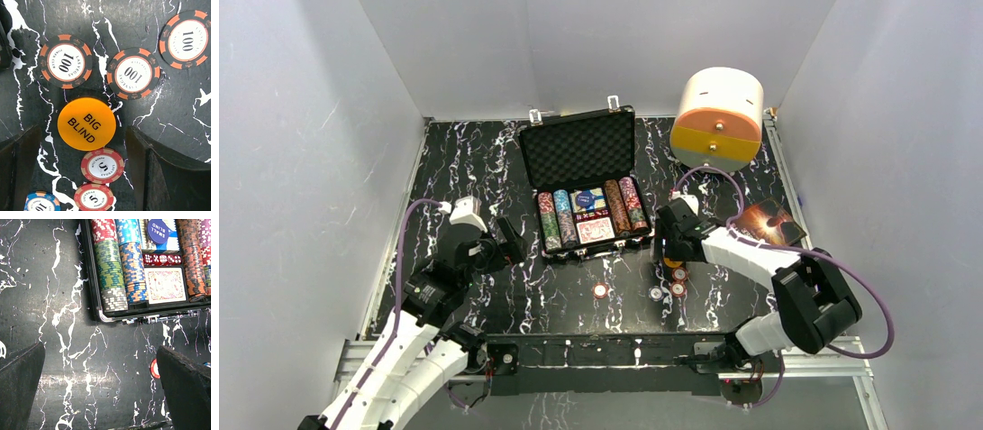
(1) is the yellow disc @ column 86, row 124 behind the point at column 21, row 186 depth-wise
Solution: yes
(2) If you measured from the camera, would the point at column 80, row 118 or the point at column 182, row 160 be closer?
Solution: the point at column 182, row 160
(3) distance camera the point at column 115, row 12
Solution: approx. 13.3 cm
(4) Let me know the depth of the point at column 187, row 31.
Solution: approx. 13.8 cm
